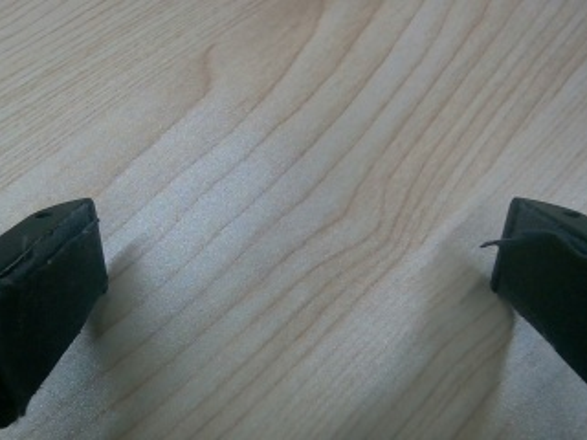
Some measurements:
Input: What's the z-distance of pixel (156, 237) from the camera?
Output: Roughly 10.1 cm.
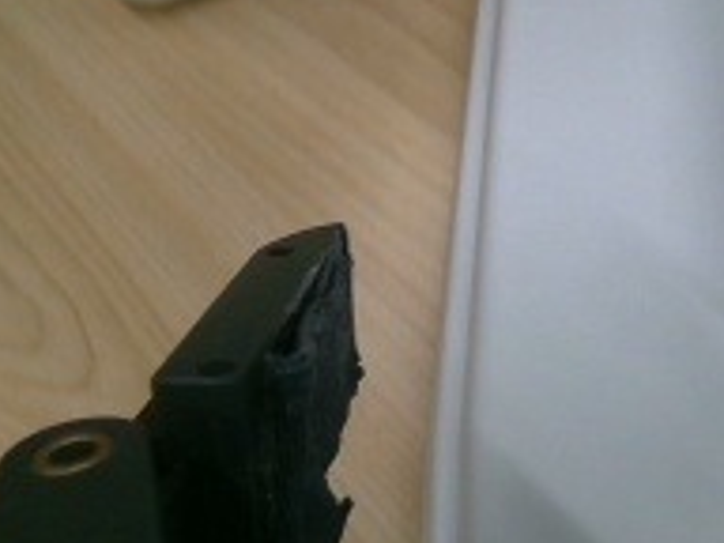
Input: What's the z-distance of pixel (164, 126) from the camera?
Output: Roughly 20.8 cm.
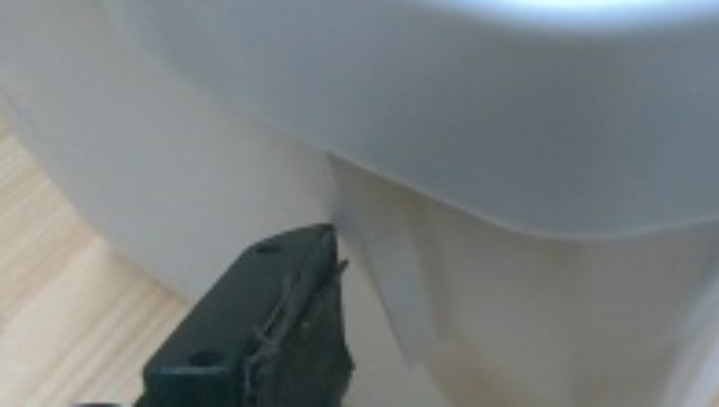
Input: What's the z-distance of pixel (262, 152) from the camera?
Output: Roughly 11.1 cm.
